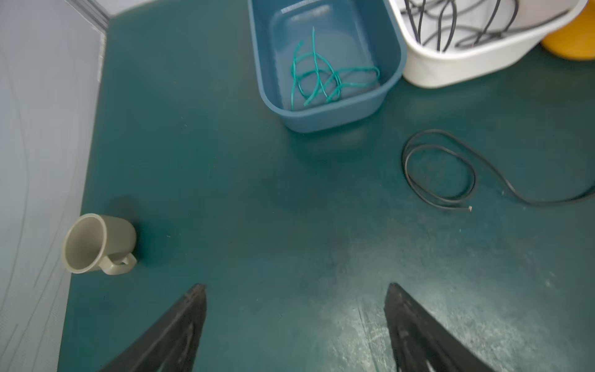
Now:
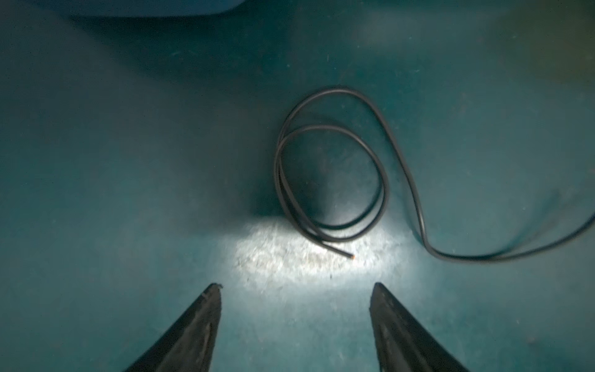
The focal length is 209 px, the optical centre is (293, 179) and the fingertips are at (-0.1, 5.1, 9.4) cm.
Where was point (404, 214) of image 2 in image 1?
[492, 183]
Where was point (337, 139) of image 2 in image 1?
[433, 152]
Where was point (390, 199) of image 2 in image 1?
[478, 175]
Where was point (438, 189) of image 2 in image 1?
[512, 170]
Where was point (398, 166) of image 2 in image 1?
[475, 157]
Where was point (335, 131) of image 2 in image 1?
[431, 149]
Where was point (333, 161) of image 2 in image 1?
[435, 163]
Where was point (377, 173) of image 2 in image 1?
[464, 163]
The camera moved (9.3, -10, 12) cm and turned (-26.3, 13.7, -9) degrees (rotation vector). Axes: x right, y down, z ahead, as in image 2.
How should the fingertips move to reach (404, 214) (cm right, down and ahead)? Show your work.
Match in image 1: (492, 183)
Lens distortion: small
Corrected for the turn = (492, 183) rotated by (26.3, -13.7, 9) degrees = (426, 115)
Shift in y = 115 − 214 = -99 px
Pixels from centre = 115 − 179 = -64 px
Depth = (focal length × move down − pixels from centre × move ahead) / shift = (209 × (-10) − (-64) × 12) / (-99) = (-2090 − (-768)) / (-99) = -1322 / (-99) = 13.4 cm
Right of the camera = (x − centre x) × depth / focal length = (404 − 293) × 13.4 / 209 = 7.1 cm
Down from the camera = (y − centre y) × depth / focal length = (214 − 179) × 13.4 / 209 = 2.2 cm
From the fingertips = (right, down, depth) − fingertips = (7.1, 2.2, 13.4) − (-0.1, 5.1, 9.4) = (7.2, -2.9, 4.0) cm
Between the fingers? no
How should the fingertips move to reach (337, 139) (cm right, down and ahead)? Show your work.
Match in image 1: (433, 152)
Lens distortion: small
Corrected for the turn = (433, 152) rotated by (26.3, -13.7, 9) degrees = (394, 72)
Shift in y = 72 − 139 = -67 px
Pixels from centre = 72 − 179 = -107 px
Depth = (focal length × move down − pixels from centre × move ahead) / shift = (209 × (-10) − (-107) × 12) / (-67) = (-2090 − (-1284)) / (-67) = -806 / (-67) = 12.0 cm
Right of the camera = (x − centre x) × depth / focal length = (337 − 293) × 12.0 / 209 = 2.5 cm
Down from the camera = (y − centre y) × depth / focal length = (139 − 179) × 12.0 / 209 = -2.3 cm
From the fingertips = (right, down, depth) − fingertips = (2.5, -2.3, 12.0) − (-0.1, 5.1, 9.4) = (2.6, -7.4, 2.6) cm
Between the fingers? no
